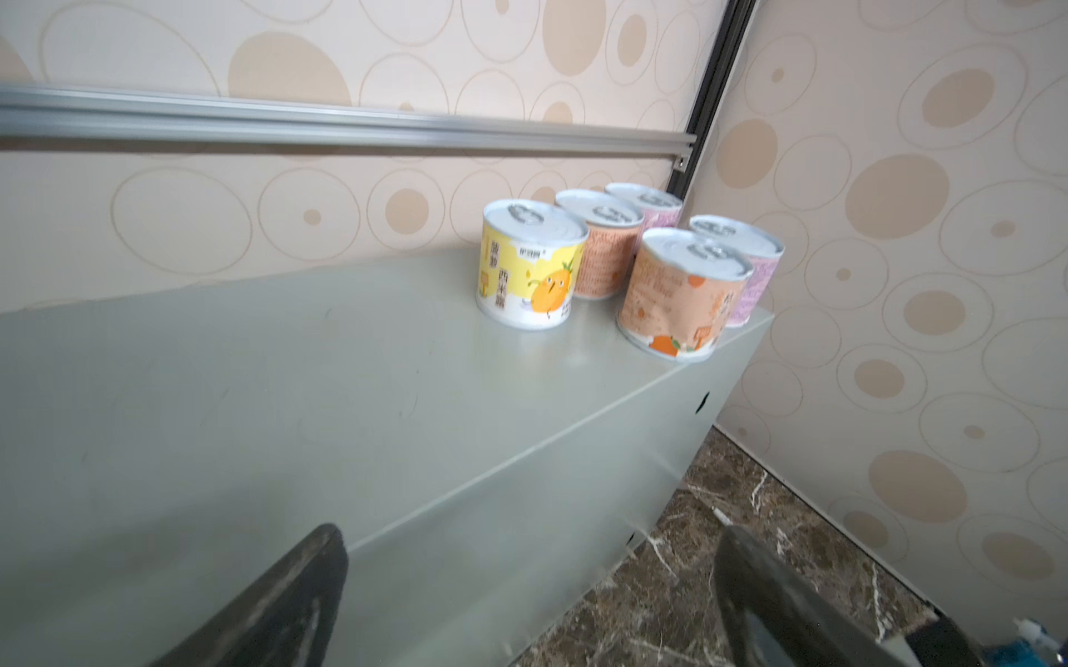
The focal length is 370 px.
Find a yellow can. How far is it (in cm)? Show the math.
Pixel: (535, 237)
Endpoints: (480, 253), (576, 276)
Span in pixels = sqrt((576 - 480)^2 + (276 - 253)^2) = 99 px
Real span ≈ 6.7 cm
Distance from the camera = focal length * real span / span in pixels = 370 * 6.7 / 99 = 25.0 cm
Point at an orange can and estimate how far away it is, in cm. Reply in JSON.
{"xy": [687, 279], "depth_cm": 23.1}
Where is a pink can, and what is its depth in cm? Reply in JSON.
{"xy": [762, 248], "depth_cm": 28.6}
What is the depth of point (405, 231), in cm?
50.6
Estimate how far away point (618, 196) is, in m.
0.34
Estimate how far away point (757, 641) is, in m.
0.08
